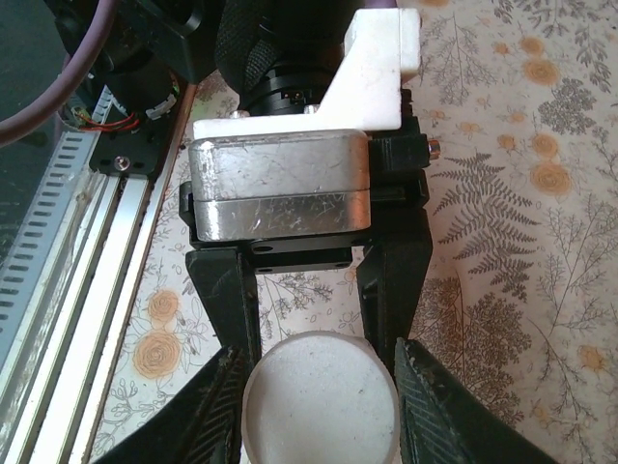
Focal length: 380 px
Would pushing the cap located at (321, 396) to the right, as seen from the camera, move it toward the metal rail located at (88, 291)? no
Does the metal rail located at (88, 291) fail to be farther from the lens than the cap located at (321, 396)? no
A helper must lay a rope straight from the camera to one object. Which requires the longest rope, the metal rail located at (88, 291) or the cap located at (321, 396)? the metal rail
A person facing toward the camera: which side of the metal rail located at (88, 291) is the cap located at (321, 396) on for them, right or left? left
